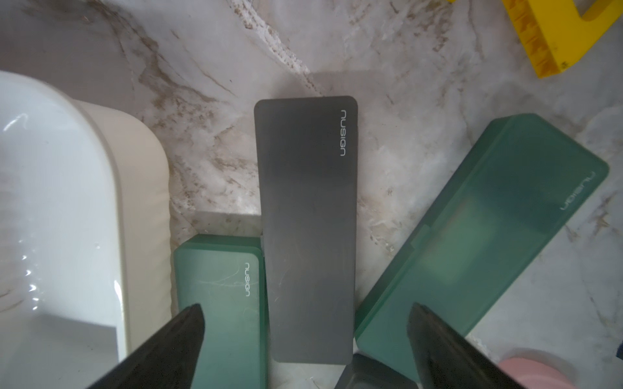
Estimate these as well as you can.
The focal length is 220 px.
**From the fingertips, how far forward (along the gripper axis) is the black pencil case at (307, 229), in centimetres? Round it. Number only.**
7

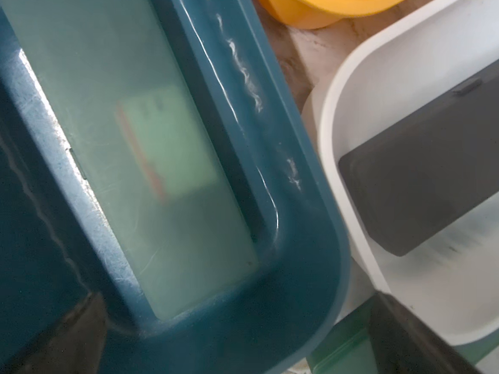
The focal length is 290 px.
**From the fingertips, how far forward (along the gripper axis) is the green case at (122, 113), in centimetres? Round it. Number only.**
8

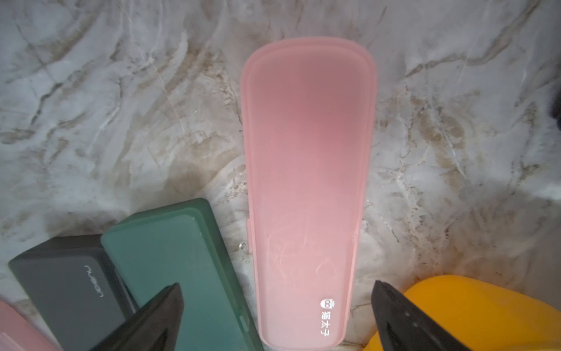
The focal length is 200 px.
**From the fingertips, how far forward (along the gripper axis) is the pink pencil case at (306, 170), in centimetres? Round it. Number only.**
5

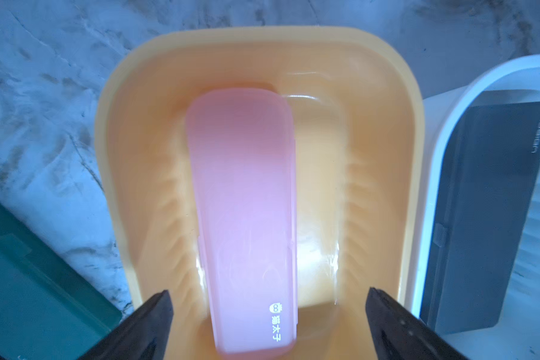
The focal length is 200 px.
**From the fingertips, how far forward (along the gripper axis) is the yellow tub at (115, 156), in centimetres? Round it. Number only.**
3

